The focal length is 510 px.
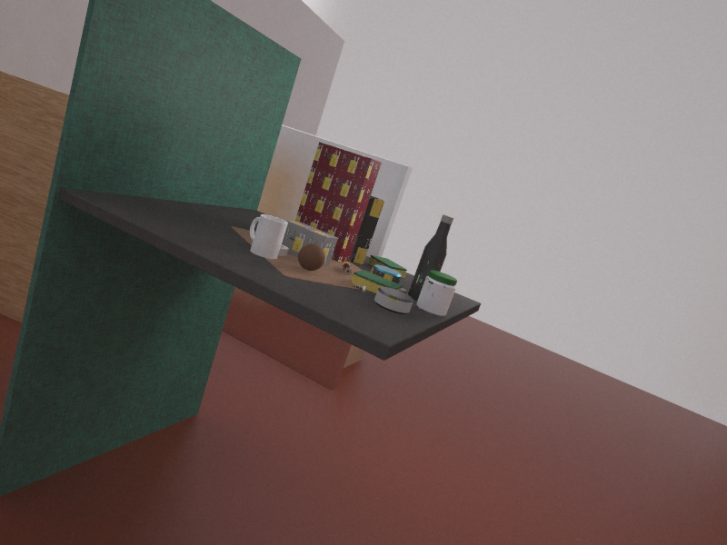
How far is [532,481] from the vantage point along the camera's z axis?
2.50 m

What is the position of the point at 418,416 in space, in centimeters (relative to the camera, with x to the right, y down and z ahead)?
(30.2, 79.1, 279.4)

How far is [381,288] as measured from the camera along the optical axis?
3.798 feet

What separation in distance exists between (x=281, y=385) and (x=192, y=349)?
30.81 inches

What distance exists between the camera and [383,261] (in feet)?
5.16

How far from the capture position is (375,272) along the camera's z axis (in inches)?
54.52

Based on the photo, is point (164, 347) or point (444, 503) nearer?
point (164, 347)

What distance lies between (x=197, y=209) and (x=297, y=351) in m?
1.43

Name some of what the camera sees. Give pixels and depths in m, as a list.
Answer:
- sponge (373, 282): 1.237 m
- can (393, 300): 1.120 m
- box (338, 195): 1.475 m

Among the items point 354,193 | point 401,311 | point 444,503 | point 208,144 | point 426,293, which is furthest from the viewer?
point 444,503

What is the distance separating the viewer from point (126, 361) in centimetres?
164.8

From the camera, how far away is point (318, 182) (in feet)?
4.97

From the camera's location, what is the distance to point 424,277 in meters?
1.31

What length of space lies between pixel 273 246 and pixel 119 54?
60.2 centimetres

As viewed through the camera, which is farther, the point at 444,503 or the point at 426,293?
the point at 444,503

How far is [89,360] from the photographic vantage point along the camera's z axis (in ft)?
4.96

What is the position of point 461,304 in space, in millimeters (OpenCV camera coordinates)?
(282, 93, 1469)

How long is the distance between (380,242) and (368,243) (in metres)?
1.05
